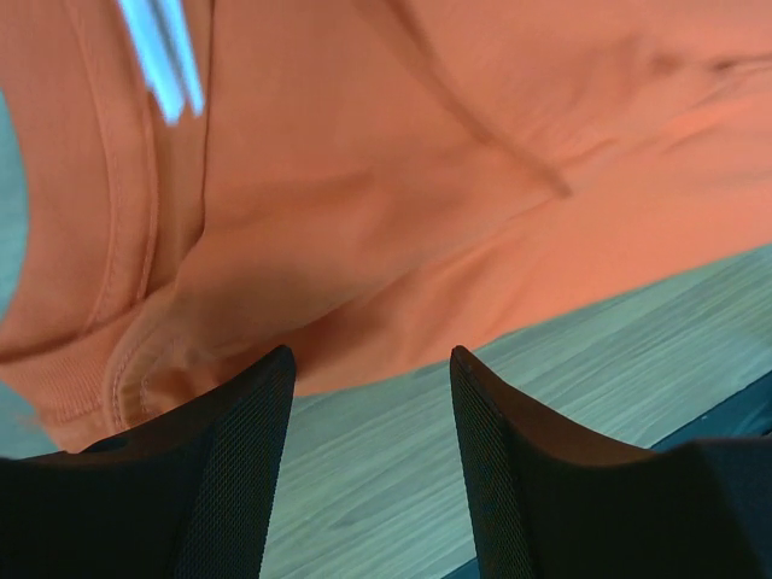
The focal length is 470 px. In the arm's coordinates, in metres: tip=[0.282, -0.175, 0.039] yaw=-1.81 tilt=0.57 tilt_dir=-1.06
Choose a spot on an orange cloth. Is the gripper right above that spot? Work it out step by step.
Orange cloth: pixel (408, 180)
Where the gripper would land: (346, 323)
Error right in the picture ~ 0.023 m
Error up in the picture ~ 0.048 m
Picture right, in the arm's axes = (cos(yaw), sin(yaw)) = (cos(-1.81), sin(-1.81)) = (-0.237, -0.972)
Picture up, in the arm's axes = (-sin(yaw), cos(yaw)) = (0.972, -0.237)
Move = error right * picture right + error up * picture up = 0.023 * (-0.237, -0.972) + 0.048 * (0.972, -0.237) = (0.041, -0.034) m
Goal = tip + move = (0.282, -0.175) + (0.041, -0.034) = (0.323, -0.209) m
Distance to move = sqrt(0.041**2 + (-0.034)**2) = 0.053 m
Lined up (within 0.02 m)? 0.053 >= 0.02, so no
